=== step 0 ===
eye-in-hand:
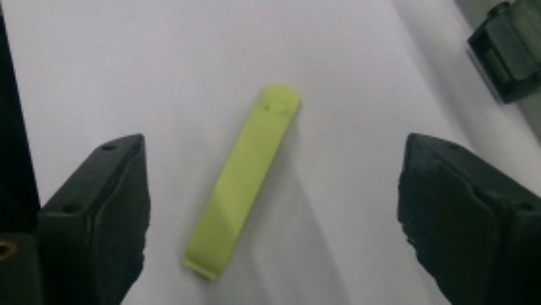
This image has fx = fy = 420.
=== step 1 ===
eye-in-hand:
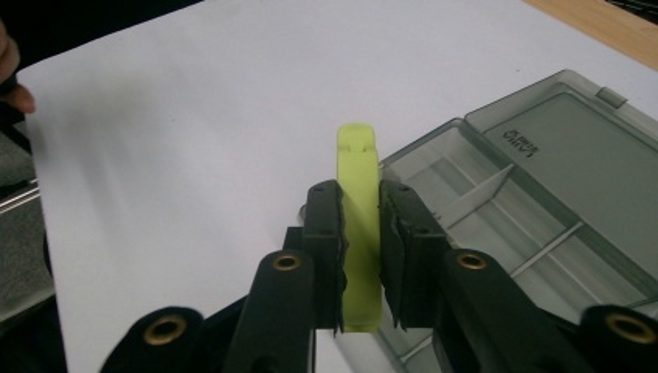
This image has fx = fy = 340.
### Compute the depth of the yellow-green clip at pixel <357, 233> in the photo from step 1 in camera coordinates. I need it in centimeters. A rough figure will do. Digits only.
9

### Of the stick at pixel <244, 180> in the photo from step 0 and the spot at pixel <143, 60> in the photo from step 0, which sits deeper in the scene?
spot at pixel <143, 60> in the photo from step 0

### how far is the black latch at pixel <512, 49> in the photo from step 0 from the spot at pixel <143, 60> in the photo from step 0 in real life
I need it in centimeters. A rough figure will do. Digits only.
12

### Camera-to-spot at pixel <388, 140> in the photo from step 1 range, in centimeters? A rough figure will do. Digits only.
28

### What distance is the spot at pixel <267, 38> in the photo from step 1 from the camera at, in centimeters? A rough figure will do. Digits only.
36

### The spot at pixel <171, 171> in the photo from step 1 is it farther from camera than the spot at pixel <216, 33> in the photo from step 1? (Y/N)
N

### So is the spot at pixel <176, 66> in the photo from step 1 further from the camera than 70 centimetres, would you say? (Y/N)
N

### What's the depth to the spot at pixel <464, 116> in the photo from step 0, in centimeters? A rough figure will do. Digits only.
15

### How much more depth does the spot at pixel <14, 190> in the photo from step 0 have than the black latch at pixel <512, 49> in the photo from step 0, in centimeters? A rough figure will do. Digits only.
7

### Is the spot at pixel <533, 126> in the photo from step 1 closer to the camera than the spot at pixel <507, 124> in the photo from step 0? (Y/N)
N

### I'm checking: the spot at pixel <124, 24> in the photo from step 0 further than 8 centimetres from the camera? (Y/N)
Y

